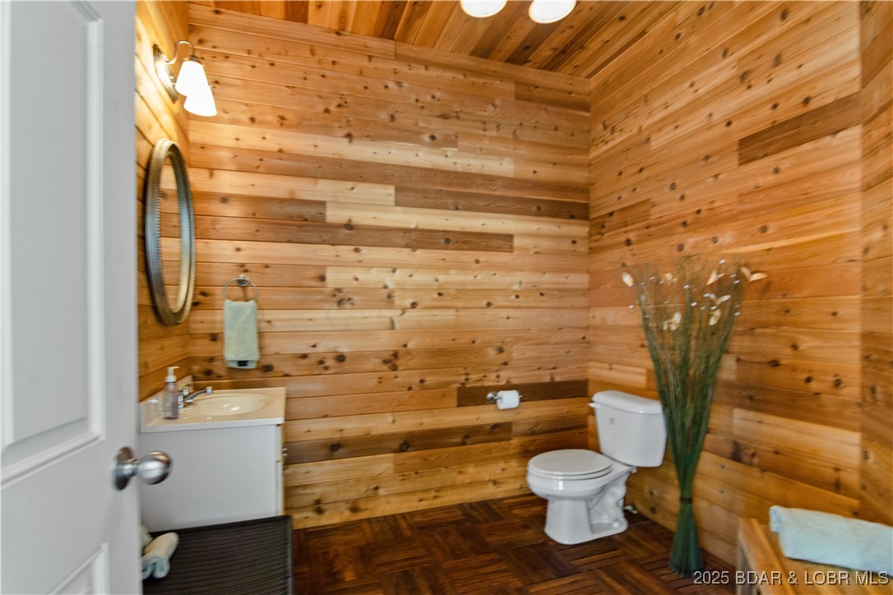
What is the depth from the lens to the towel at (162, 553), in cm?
116.5
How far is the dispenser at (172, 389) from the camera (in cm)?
151.5
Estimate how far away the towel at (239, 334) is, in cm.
209.7
